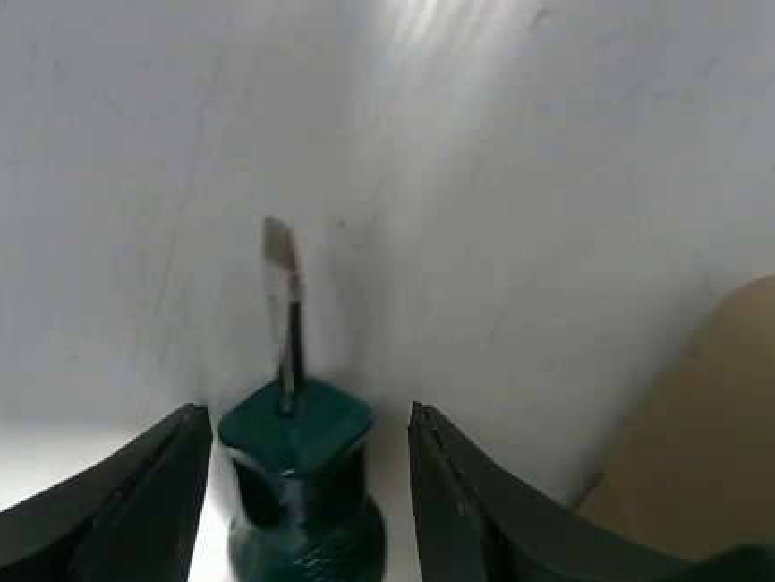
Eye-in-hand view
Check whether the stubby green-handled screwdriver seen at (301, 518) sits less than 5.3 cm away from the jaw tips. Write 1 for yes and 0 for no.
1

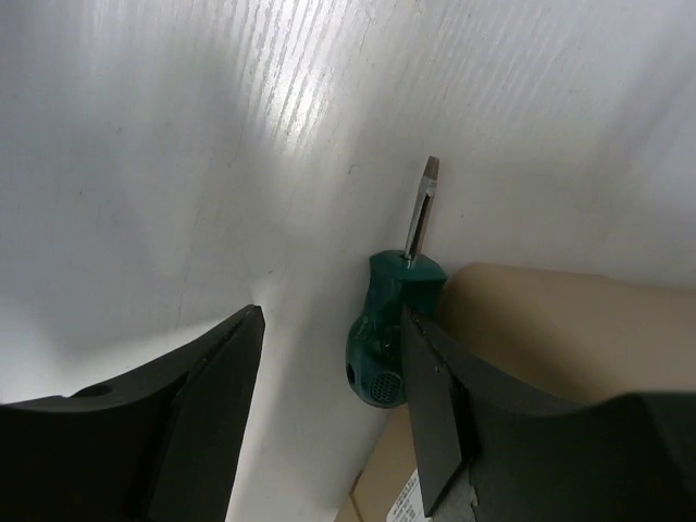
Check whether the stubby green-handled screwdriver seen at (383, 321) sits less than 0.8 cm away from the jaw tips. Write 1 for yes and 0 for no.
0

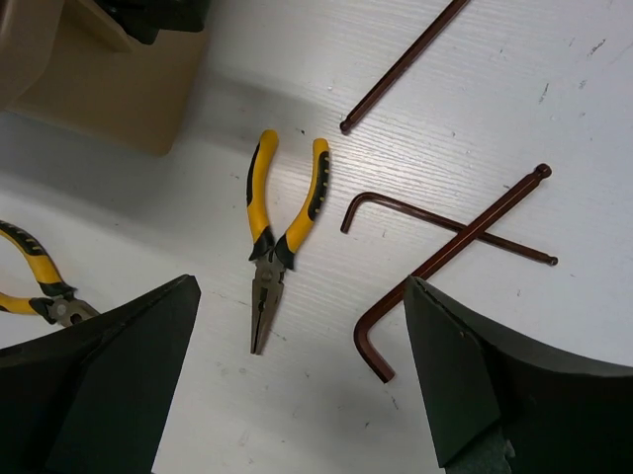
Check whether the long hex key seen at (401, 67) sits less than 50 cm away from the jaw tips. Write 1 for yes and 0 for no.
1

